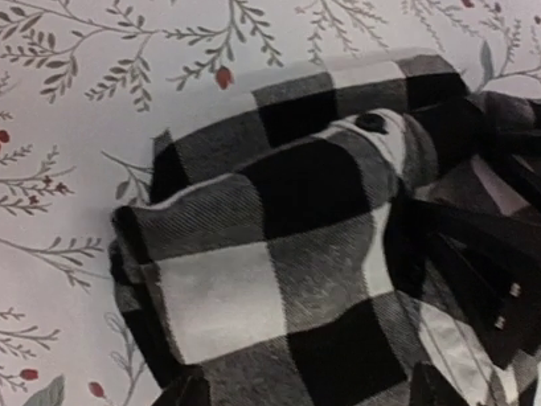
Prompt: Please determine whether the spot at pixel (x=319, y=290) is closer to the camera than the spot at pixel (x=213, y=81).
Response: yes

